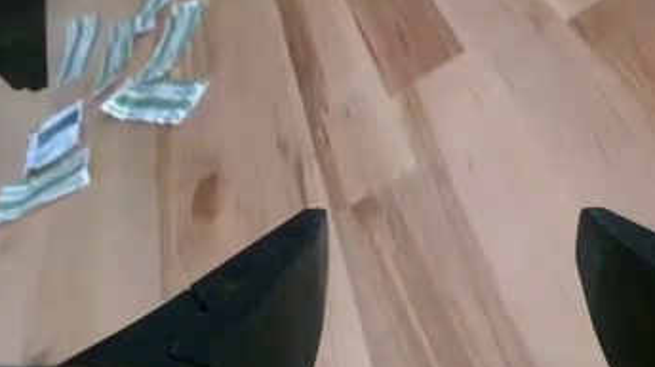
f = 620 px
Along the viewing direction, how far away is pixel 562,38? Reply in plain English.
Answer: The camera is 258 mm from pixel 562,38.
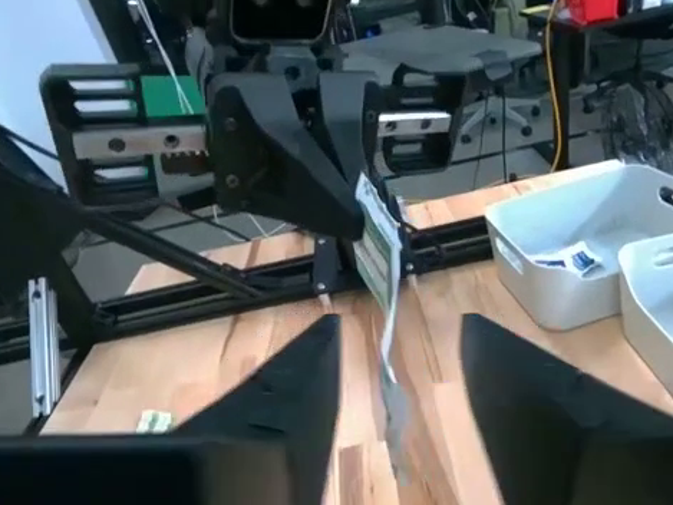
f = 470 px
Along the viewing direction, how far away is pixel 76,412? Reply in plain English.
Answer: The camera is 507 mm from pixel 76,412.
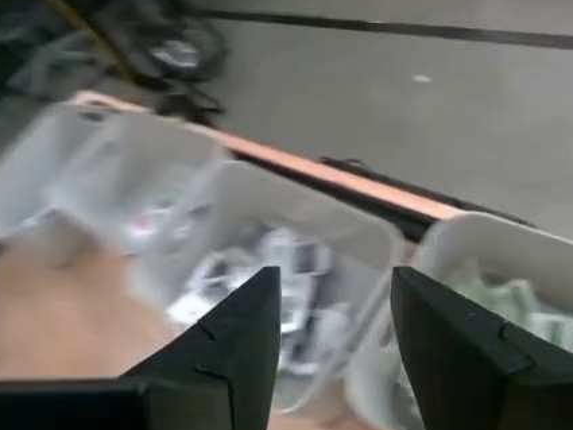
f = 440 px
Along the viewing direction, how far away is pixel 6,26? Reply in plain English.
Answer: The camera is 2746 mm from pixel 6,26.
